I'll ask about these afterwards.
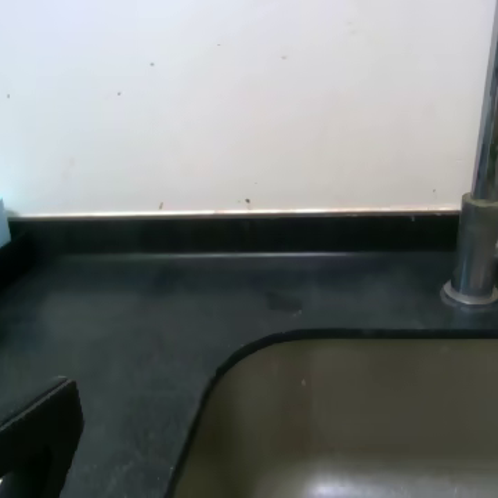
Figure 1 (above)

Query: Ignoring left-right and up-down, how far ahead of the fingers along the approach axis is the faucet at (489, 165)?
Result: About 30.3 centimeters along the axis.
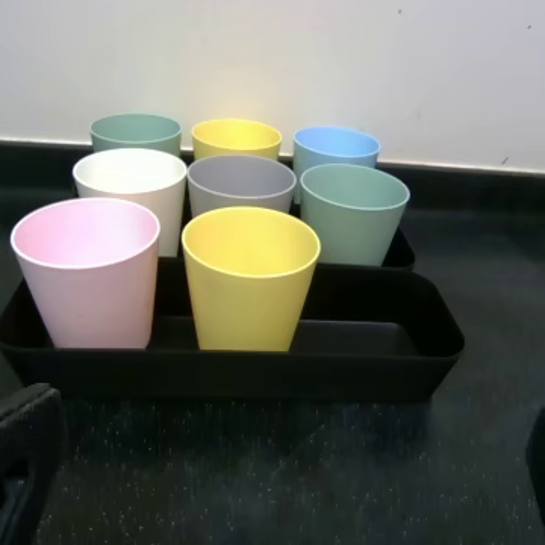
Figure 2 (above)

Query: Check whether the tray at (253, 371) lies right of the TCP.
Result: no
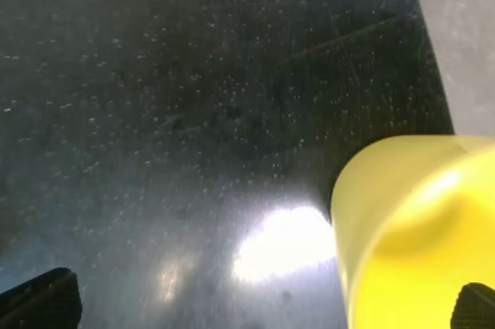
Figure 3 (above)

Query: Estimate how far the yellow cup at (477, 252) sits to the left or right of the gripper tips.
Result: Just about 8.0 centimeters right.
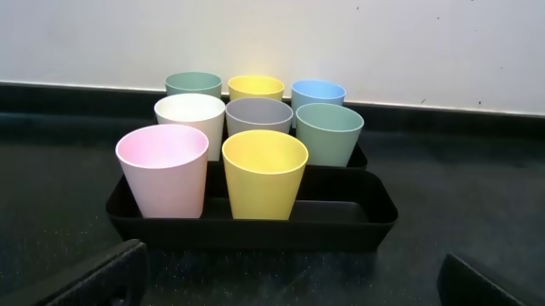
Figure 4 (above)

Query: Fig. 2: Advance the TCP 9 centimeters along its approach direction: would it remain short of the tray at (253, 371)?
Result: yes
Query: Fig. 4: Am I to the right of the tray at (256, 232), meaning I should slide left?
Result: yes
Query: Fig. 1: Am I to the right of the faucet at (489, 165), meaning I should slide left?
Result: no
